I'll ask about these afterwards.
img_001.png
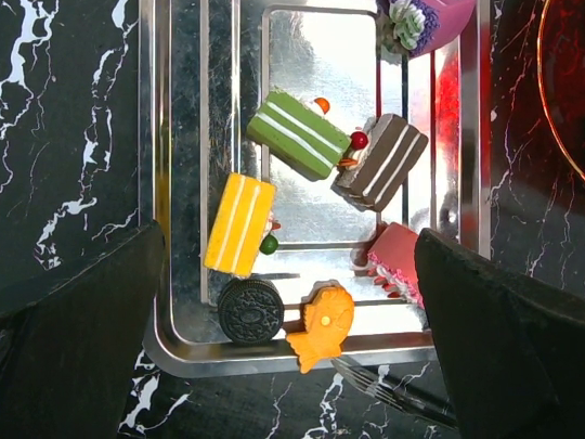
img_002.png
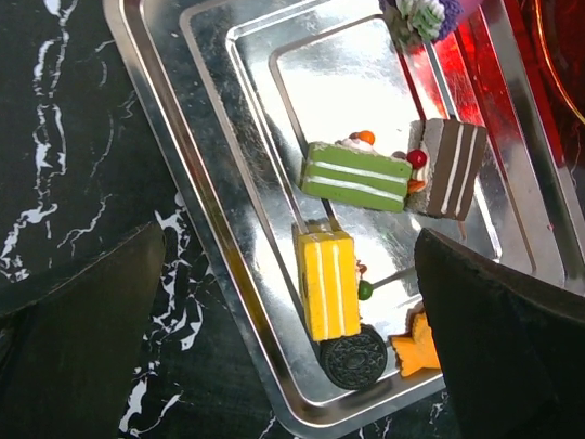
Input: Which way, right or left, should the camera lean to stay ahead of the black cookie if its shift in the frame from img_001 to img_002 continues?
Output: right
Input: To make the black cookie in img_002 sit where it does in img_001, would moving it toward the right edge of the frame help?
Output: no
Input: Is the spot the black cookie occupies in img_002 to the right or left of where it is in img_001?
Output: right
